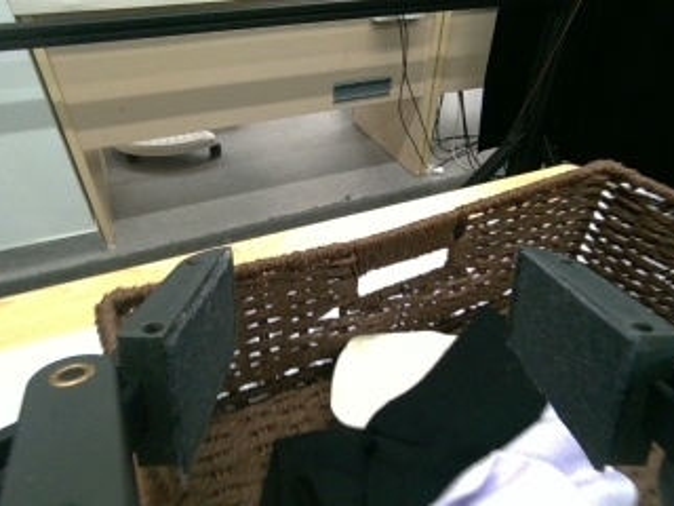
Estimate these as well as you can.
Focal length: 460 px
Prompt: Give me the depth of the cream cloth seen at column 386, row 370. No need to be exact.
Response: 12 inches

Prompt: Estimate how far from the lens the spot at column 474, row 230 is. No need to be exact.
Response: 13 inches

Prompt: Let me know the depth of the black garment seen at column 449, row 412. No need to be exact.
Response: 11 inches

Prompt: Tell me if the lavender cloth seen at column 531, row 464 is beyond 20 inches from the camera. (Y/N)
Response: N

